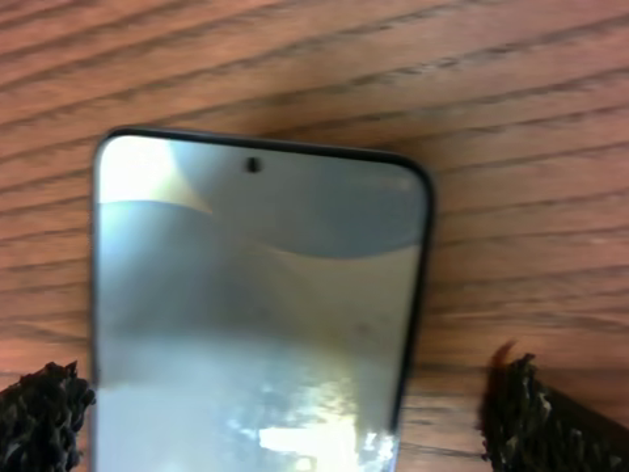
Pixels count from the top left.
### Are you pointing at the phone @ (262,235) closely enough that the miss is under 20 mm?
No

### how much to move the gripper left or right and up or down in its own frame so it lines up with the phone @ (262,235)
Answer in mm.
Left: 6 mm, up: 32 mm

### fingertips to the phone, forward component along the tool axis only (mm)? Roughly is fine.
13 mm

